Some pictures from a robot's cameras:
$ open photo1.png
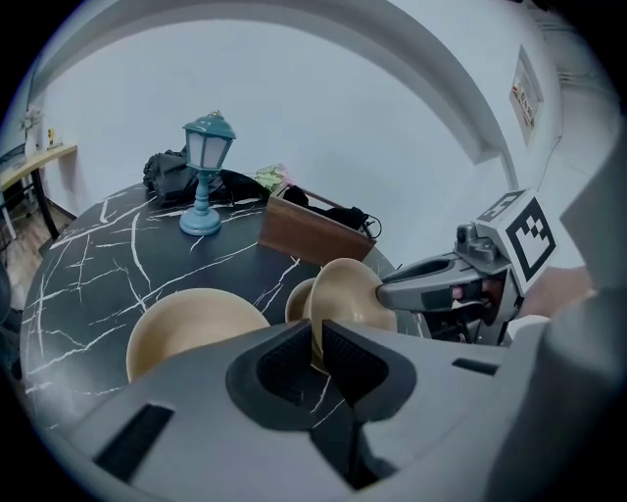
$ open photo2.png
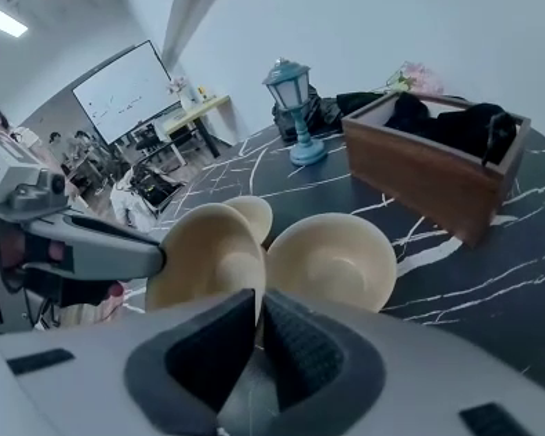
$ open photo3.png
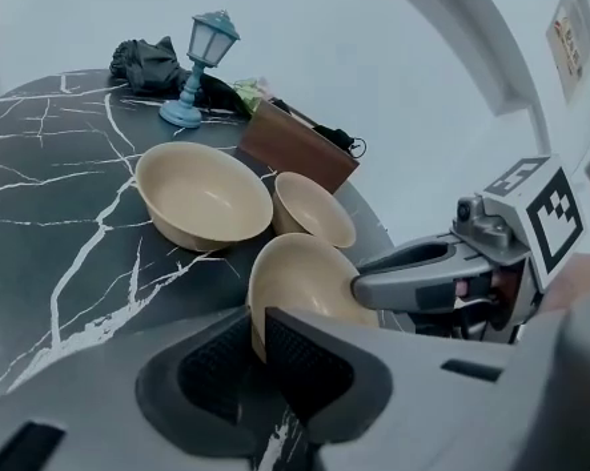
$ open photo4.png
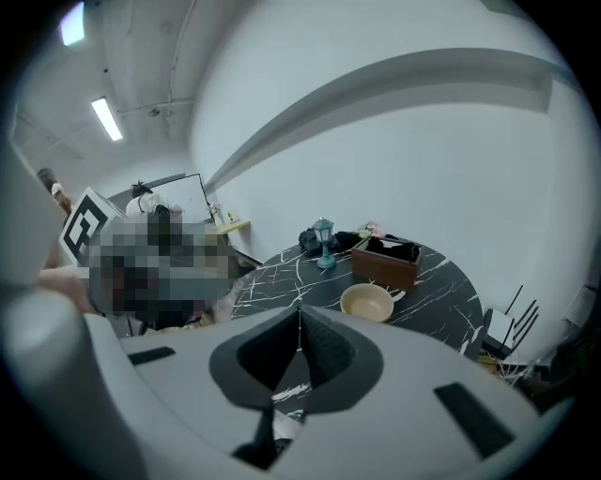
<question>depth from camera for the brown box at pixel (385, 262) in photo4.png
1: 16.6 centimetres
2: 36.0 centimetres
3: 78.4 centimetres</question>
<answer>2</answer>
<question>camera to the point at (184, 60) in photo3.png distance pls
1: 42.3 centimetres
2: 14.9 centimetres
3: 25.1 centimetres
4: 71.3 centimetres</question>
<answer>1</answer>
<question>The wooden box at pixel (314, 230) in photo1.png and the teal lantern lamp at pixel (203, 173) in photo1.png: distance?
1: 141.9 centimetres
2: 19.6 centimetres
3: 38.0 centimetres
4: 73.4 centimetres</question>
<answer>2</answer>
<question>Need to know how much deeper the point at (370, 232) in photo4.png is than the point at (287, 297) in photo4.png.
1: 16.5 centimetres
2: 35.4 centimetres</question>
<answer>1</answer>
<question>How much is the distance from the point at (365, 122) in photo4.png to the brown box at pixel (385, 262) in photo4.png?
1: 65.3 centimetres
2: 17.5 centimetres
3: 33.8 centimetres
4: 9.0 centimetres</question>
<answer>1</answer>
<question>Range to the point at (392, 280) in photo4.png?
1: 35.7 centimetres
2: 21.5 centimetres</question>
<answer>1</answer>
